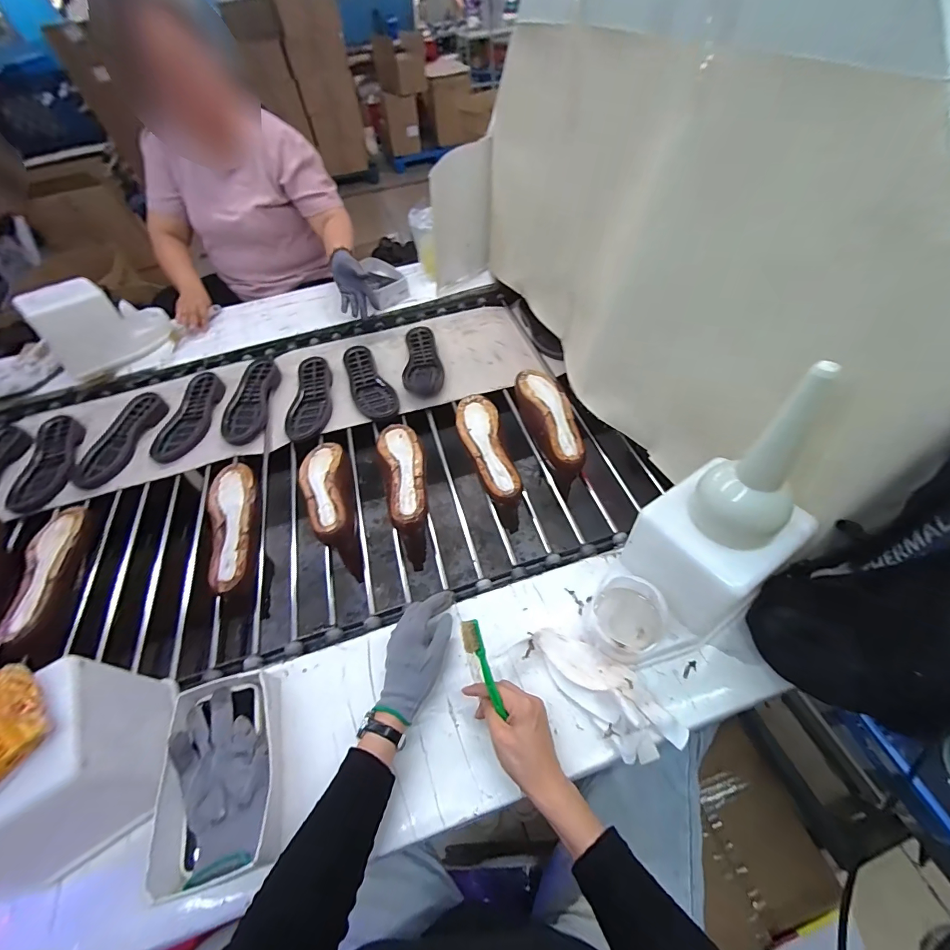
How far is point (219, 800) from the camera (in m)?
0.438
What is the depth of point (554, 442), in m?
0.753
